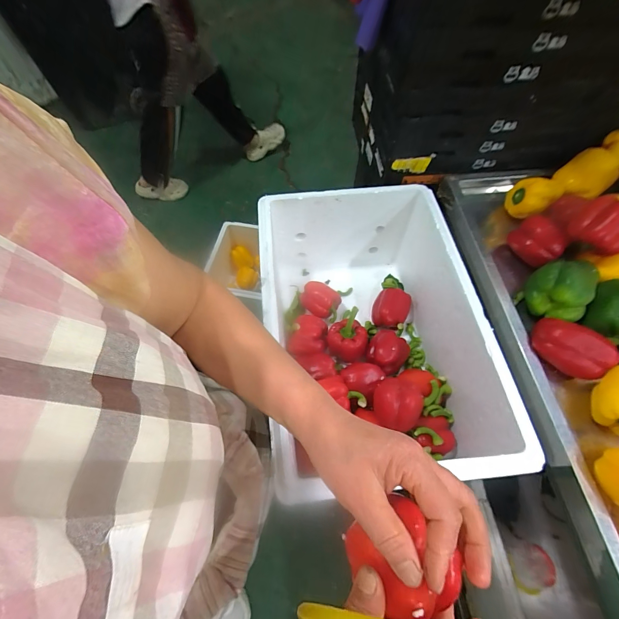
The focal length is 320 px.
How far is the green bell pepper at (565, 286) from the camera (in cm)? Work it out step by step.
Edge pixels: (522, 290), (596, 290)
Physical size ≈ 11.6 cm
Apparent size = 596 − 522 = 74 px
Distance from the camera = focal length × physical size ÷ apparent size = 320 × 11.6 ÷ 74 = 50.2 cm
